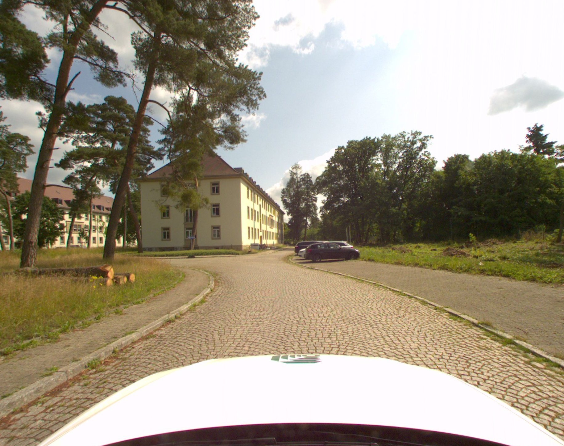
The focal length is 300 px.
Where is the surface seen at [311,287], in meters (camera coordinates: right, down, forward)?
(0.99, 2.10, 9.74)

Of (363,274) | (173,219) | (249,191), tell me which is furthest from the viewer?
(249,191)

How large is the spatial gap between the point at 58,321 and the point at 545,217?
6440cm

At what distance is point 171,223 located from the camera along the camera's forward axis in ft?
161

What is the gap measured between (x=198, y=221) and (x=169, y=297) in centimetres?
4162

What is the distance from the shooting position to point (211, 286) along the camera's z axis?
10.5 metres

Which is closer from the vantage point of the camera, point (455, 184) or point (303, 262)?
point (303, 262)

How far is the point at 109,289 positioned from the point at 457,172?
69386mm

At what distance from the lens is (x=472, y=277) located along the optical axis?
1086 centimetres

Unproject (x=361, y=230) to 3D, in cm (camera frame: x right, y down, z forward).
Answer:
(1818, 175, 6741)

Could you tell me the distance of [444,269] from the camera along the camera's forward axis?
547 inches

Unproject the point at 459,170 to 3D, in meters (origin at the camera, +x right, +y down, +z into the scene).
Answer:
(36.90, -10.66, 61.50)

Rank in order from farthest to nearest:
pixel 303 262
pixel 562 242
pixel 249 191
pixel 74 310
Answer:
pixel 249 191 > pixel 562 242 > pixel 303 262 > pixel 74 310

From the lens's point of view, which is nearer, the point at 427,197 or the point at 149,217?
the point at 149,217

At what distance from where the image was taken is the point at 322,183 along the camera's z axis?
70448 mm

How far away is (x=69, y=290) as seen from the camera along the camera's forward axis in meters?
6.60

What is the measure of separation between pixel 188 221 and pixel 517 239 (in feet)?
157

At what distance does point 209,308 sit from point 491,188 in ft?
198

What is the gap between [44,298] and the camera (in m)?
6.03

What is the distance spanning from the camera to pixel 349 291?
8.87 m

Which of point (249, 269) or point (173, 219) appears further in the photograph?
point (173, 219)

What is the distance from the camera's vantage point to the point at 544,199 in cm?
4739

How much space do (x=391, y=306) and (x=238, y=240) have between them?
42.2 m
